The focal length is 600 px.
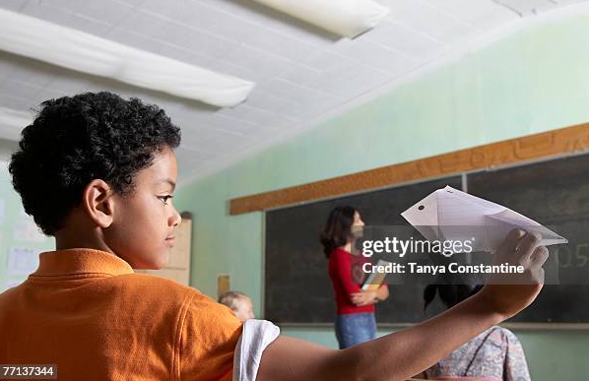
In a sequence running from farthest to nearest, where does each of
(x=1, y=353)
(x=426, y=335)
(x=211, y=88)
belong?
(x=211, y=88)
(x=1, y=353)
(x=426, y=335)

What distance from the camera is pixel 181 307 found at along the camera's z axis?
1.80 feet

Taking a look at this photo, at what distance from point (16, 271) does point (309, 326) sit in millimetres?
2506

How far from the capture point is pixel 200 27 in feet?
10.8

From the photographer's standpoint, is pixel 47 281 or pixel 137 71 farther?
pixel 137 71

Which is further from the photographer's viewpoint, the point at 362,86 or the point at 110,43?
the point at 362,86

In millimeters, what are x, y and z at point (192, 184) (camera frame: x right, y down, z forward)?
(-953, -55, 5648)

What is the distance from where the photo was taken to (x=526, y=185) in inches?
130

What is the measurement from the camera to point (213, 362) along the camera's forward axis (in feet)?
1.73

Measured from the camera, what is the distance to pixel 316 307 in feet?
14.3

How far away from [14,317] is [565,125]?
3.11 m

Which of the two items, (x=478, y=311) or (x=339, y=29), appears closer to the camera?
(x=478, y=311)

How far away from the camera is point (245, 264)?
5.03m

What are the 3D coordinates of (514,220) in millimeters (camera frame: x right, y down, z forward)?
(195, 26, 536)

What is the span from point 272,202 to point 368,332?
1971 millimetres

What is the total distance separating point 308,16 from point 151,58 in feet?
3.16

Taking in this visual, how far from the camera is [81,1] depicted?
299 cm

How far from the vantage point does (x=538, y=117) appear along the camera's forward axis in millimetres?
3318

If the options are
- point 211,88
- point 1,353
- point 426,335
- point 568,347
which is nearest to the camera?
point 426,335

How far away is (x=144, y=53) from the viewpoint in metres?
3.41

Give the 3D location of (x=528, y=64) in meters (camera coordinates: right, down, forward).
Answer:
(1.33, -0.71, 3.42)

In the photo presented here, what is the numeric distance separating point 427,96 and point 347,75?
0.54 metres

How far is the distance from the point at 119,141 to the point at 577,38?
316 centimetres
